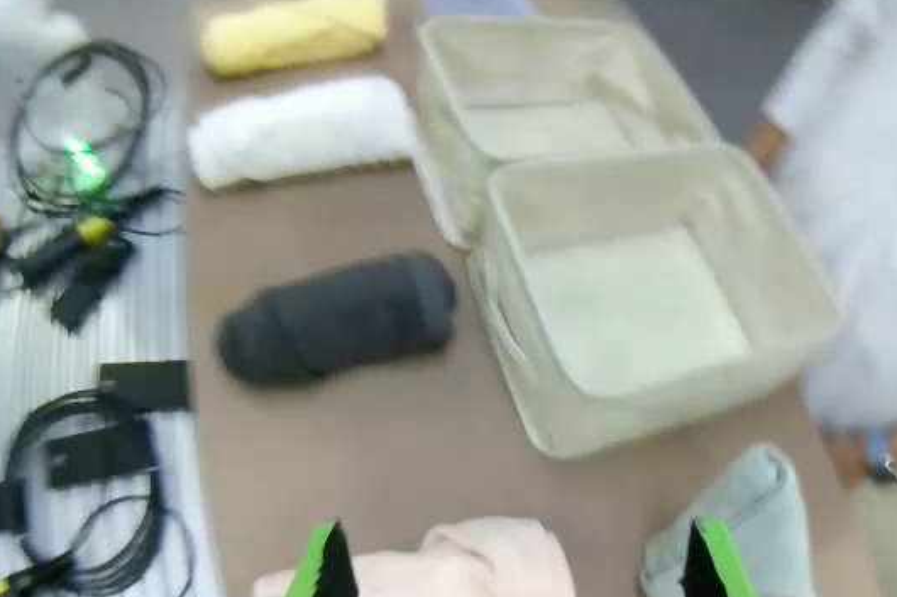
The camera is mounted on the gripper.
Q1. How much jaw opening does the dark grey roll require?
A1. 8.4 cm

